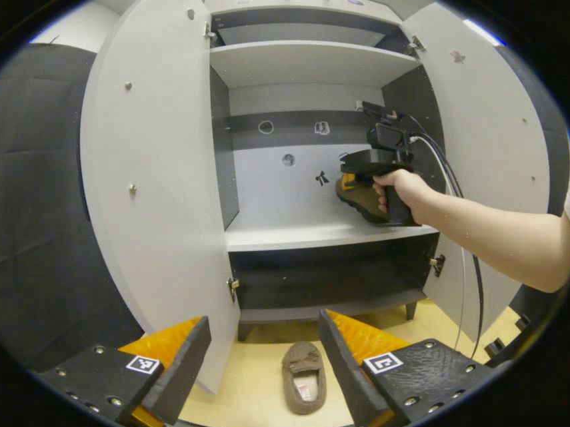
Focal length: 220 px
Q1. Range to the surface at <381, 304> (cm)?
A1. It's roughly 42.1 centimetres from the lens.

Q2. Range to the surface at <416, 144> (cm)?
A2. It's roughly 46.3 centimetres from the lens.

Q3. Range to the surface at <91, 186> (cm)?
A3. It's roughly 8.6 centimetres from the lens.

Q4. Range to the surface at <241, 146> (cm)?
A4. It's roughly 57.7 centimetres from the lens.

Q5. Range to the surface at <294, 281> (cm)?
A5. It's roughly 55.4 centimetres from the lens.

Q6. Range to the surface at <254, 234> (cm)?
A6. It's roughly 41.4 centimetres from the lens.

